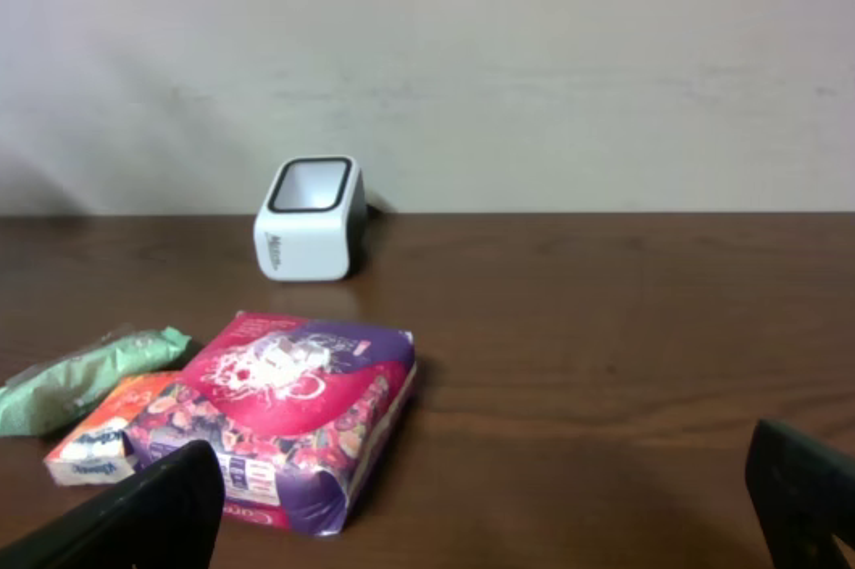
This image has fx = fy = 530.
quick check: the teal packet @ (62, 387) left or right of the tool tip left
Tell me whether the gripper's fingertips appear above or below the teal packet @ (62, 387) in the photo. below
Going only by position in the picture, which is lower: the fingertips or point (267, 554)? point (267, 554)
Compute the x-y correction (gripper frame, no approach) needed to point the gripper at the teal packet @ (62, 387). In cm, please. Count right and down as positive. -26.1, 12.3
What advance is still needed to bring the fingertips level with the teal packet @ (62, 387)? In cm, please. 20.0
